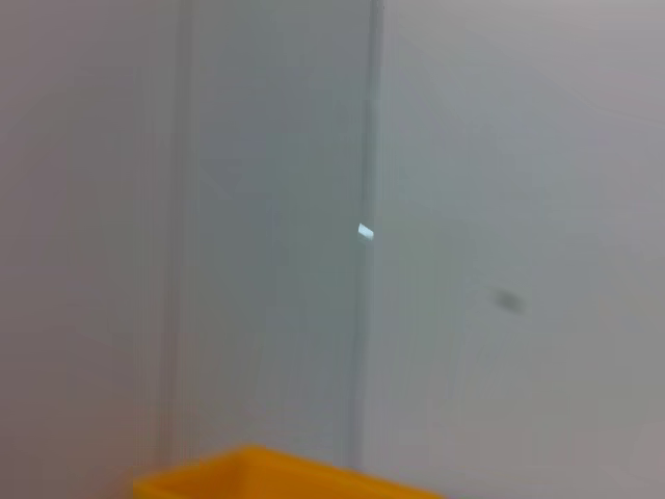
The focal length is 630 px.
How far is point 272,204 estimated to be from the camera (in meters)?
0.66

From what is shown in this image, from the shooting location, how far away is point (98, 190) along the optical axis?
0.46 metres

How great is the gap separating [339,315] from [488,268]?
20.9 centimetres

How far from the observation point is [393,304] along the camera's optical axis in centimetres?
89.0

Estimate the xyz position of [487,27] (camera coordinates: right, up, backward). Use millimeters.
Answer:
(219, 304, -863)

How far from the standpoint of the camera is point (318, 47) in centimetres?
74.5

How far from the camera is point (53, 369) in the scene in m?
0.43

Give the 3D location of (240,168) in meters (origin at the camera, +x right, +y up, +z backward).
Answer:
(-0.082, 0.081, -0.611)

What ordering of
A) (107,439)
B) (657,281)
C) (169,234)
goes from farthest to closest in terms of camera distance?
(657,281) > (169,234) > (107,439)

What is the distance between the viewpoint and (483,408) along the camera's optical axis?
2.731 ft

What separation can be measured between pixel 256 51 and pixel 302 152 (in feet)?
0.43

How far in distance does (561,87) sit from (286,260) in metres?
0.43

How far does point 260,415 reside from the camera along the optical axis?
658 mm

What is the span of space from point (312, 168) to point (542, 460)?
464mm

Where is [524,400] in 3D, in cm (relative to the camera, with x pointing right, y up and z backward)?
(25.4, -19.0, -81.4)

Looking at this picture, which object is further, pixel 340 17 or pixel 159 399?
pixel 340 17

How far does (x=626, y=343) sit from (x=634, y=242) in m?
0.12

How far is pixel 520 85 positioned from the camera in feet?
2.76

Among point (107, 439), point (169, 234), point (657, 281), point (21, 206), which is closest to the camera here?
point (21, 206)

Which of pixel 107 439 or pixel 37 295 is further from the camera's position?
pixel 107 439

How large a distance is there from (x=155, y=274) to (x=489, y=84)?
21.82 inches

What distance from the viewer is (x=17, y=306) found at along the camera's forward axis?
15.85 inches

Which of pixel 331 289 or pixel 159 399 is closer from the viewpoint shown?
pixel 159 399
